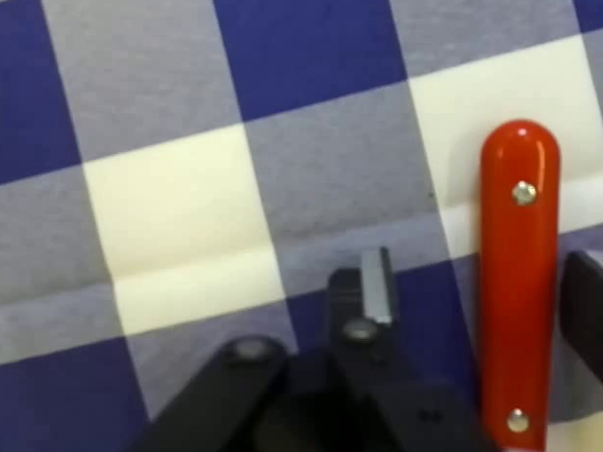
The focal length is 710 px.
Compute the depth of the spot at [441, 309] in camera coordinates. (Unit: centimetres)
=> Estimated at 16.7 cm.
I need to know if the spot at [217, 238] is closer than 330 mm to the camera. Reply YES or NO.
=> YES
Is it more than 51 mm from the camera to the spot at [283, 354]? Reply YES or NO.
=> YES
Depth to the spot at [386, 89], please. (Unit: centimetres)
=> The spot at [386, 89] sits about 16.6 cm away.
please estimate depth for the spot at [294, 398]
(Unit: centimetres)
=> Roughly 11.4 cm from the viewpoint.
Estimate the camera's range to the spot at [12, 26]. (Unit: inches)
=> Estimated at 7.0 in.
